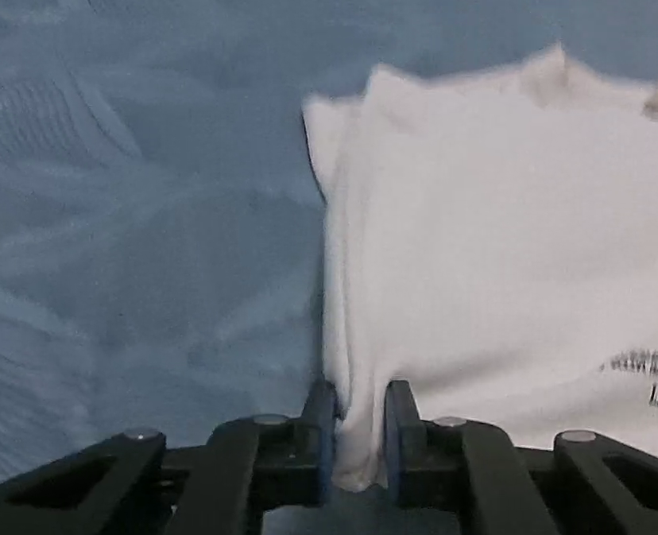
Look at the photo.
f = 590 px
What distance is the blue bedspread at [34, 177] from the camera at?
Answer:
291 mm.
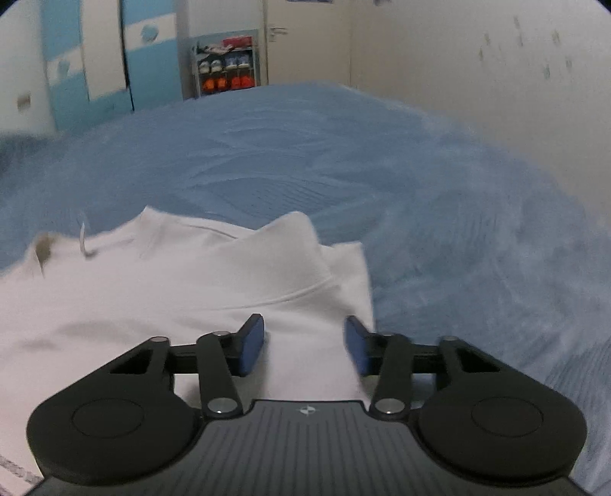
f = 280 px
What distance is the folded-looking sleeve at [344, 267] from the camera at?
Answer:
182 mm.
